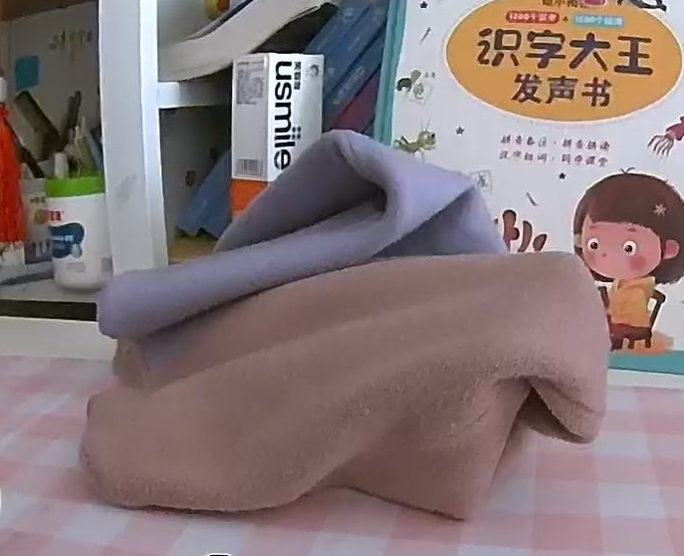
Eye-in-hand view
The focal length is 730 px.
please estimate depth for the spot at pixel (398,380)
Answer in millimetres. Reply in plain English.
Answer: I'd say 249 mm.
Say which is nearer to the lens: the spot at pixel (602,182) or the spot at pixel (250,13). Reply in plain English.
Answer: Looks like the spot at pixel (602,182).
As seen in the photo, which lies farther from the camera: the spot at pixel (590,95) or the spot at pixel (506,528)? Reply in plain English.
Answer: My answer is the spot at pixel (590,95).
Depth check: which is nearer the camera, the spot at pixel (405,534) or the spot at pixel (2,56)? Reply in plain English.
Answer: The spot at pixel (405,534) is nearer the lens.
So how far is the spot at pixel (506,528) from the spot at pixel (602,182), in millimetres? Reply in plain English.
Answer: About 247 mm.
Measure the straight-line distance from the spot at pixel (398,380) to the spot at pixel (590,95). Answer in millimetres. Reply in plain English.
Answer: Straight line: 274 mm.
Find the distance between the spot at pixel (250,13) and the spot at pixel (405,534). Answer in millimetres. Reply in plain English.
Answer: The distance is about 391 mm.
